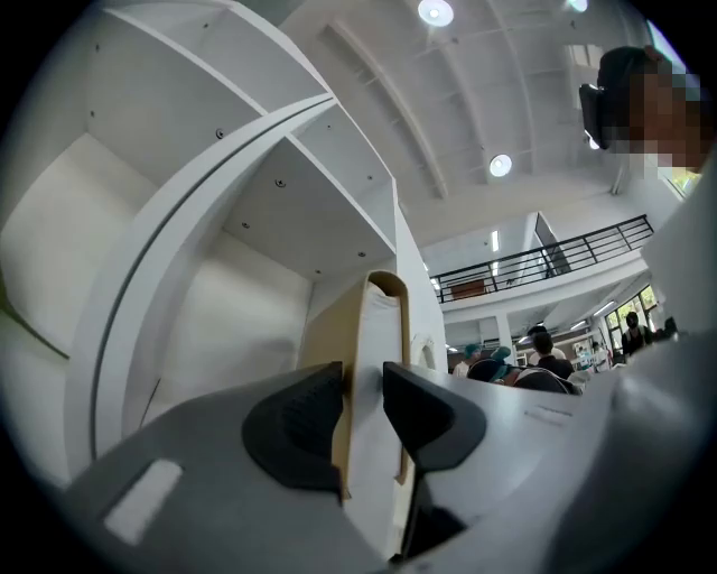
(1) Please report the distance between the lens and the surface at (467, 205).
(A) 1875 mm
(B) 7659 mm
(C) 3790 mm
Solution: C
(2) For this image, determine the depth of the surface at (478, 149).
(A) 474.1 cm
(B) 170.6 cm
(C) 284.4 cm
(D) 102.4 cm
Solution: C
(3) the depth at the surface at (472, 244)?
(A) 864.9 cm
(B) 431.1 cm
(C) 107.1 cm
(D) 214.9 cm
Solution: B
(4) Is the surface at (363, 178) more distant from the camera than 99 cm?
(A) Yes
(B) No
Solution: B
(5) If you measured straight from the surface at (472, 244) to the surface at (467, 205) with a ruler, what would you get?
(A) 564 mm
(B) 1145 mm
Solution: B
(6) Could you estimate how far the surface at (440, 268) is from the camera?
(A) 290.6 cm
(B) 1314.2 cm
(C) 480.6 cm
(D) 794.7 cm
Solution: C
